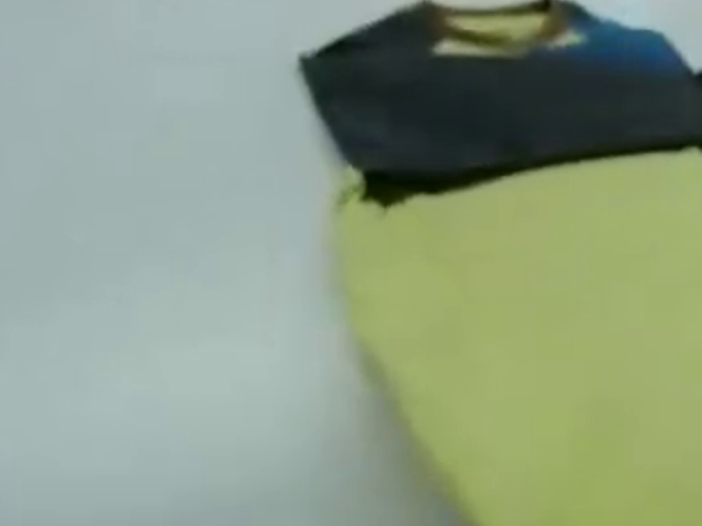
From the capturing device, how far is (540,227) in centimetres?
22.8

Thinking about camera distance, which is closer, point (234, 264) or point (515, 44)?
point (234, 264)

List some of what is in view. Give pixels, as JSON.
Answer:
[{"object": "table", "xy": [65, 268]}, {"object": "T-shirt", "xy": [648, 369]}]

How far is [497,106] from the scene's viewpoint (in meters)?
0.313

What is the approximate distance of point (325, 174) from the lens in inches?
11.72

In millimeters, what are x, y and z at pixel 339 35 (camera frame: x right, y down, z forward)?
(-23, -188, 377)

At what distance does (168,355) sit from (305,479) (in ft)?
0.330

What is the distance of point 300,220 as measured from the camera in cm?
28.2

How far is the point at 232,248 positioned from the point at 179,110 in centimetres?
14.5

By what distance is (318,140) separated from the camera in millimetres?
314

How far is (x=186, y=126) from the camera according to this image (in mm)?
336

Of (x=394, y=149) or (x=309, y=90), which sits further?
(x=309, y=90)

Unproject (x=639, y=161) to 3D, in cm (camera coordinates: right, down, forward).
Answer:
(17.8, -7.3, 26.9)

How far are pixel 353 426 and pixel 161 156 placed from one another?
0.758 feet

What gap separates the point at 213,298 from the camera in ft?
0.861

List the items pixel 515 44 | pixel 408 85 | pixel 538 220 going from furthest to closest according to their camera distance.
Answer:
pixel 515 44, pixel 408 85, pixel 538 220

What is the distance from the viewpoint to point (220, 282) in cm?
26.7

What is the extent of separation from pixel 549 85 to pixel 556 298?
20.9 cm
